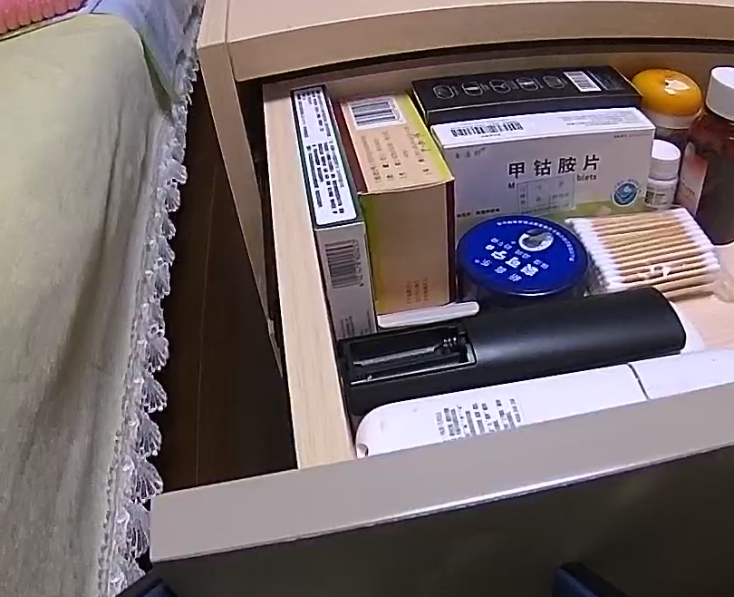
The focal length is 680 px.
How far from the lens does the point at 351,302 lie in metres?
0.286

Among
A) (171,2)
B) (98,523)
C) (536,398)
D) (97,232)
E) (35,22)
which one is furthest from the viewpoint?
(171,2)

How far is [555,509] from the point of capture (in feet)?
0.386

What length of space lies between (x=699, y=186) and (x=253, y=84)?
0.844ft

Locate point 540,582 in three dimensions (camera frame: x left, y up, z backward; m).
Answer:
(-0.037, -0.060, -0.133)

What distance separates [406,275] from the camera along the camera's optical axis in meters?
0.328

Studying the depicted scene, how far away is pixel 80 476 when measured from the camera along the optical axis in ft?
1.373

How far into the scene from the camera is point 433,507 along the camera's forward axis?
0.112 metres

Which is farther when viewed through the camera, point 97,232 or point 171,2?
point 171,2

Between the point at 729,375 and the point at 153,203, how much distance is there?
71.5 centimetres

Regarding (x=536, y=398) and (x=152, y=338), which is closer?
(x=536, y=398)

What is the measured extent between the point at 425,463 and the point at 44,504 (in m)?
0.320

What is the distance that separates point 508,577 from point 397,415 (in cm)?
12.1

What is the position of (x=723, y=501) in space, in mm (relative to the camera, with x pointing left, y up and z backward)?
(-76, -41, -126)

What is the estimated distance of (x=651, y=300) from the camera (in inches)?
11.50

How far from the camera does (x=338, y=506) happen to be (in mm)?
113

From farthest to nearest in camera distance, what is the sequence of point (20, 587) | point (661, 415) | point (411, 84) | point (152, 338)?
point (152, 338)
point (411, 84)
point (20, 587)
point (661, 415)

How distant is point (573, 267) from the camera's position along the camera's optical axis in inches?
12.75

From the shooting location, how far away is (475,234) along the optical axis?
0.347m

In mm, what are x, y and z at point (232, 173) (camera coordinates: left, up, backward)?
(79, 76, -397)

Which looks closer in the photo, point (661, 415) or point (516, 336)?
point (661, 415)

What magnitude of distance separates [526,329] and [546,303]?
0.073 feet

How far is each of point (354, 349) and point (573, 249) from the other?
12.9 centimetres
